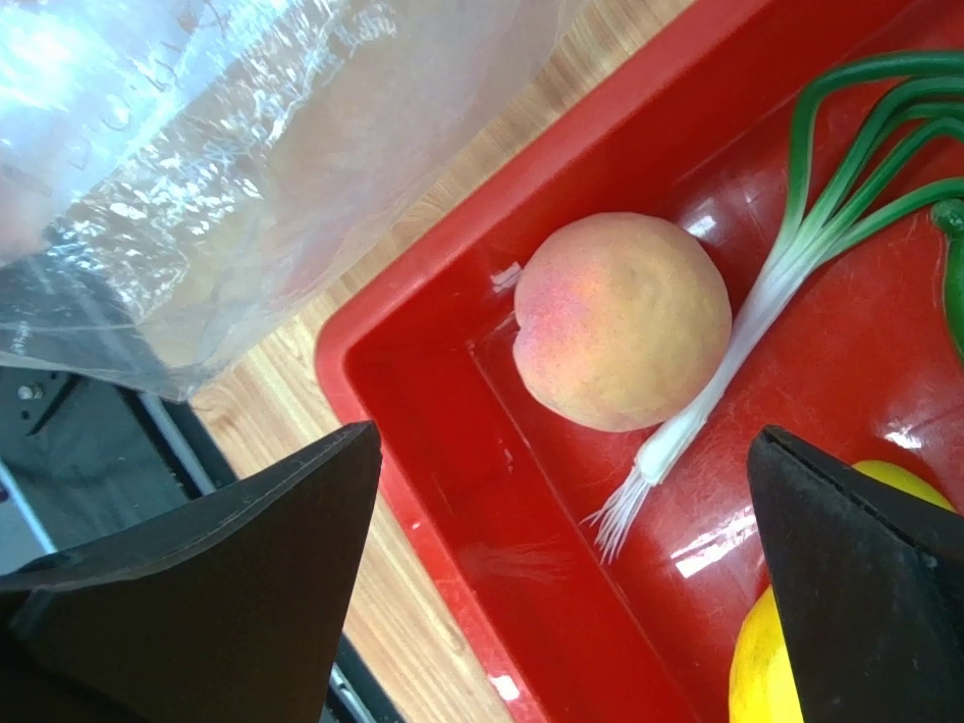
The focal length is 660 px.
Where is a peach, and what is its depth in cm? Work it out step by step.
Position in the image: (622, 294)
Edges: (620, 430), (624, 213)
Span in the image = √((624 - 620)² + (430 - 213)²) = 217 px
Actual span ≈ 6.9 cm
Depth = focal length × actual span / span in the image = 660 × 6.9 / 217 = 21.0 cm
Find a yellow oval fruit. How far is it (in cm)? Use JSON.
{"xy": [761, 684], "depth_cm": 20.9}
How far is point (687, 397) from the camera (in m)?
0.214
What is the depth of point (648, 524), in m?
0.268
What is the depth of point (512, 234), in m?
0.210
